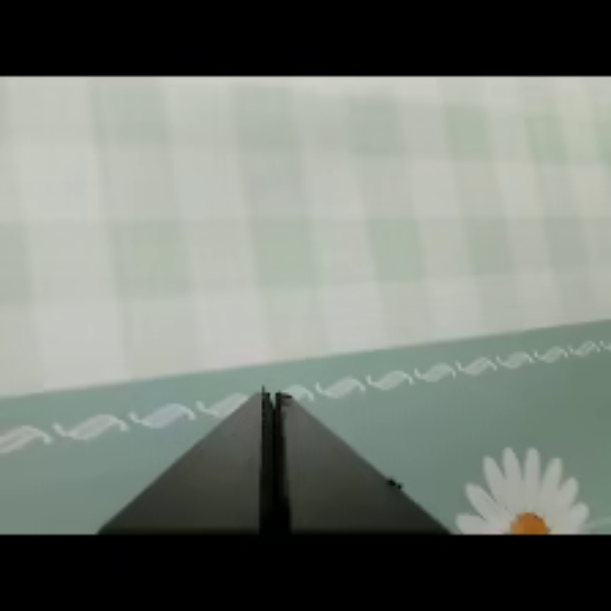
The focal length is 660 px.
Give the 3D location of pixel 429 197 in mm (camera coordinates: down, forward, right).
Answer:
(-74, 411, 91)

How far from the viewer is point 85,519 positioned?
0.29 m

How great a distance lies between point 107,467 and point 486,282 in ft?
0.85

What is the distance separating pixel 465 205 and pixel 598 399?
0.17 m

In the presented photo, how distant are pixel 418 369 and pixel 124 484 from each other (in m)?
0.18

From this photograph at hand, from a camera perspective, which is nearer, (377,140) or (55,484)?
(55,484)

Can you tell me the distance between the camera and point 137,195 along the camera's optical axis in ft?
1.06

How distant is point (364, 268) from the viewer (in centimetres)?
38.0

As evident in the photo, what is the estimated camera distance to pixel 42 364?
29.3 centimetres

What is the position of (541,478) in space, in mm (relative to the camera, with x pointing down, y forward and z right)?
(103, 415, 162)

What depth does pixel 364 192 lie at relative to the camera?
1.274 ft

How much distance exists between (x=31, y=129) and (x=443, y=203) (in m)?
0.24

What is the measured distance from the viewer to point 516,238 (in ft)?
1.45

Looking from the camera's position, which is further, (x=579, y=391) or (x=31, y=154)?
(x=579, y=391)

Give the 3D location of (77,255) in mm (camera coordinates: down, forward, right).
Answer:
(-29, 307, -97)

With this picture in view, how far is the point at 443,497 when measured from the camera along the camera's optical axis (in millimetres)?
379

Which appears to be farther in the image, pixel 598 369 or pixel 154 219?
pixel 598 369

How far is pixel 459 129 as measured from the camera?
0.43m

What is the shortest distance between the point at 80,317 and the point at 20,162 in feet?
0.25

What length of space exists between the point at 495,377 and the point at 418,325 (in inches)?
2.56

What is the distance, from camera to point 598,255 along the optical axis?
1.560ft
